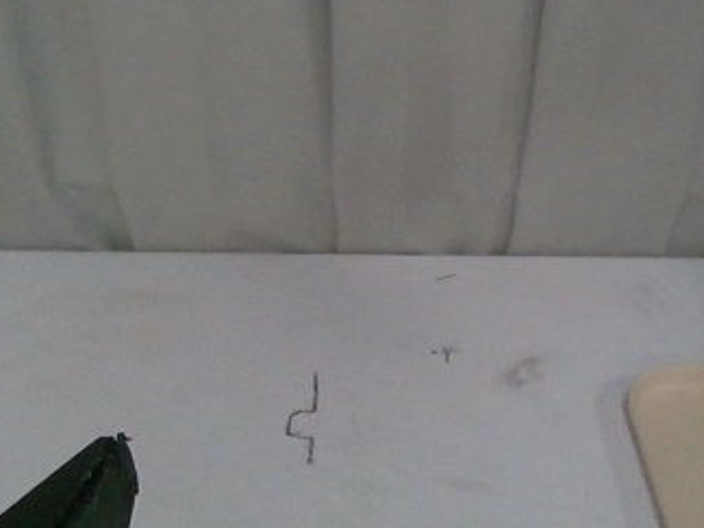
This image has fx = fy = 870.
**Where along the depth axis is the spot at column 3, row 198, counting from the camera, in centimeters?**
I'd say 58.3 cm.

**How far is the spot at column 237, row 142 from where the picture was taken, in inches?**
Maybe 21.3 in.

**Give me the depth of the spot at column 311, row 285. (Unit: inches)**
The camera is 22.8 in from the spot at column 311, row 285.

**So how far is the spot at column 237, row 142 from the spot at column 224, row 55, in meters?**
Around 0.060 m.

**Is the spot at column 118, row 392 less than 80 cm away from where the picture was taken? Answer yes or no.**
Yes

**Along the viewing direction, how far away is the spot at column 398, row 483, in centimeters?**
Its depth is about 43.0 cm.

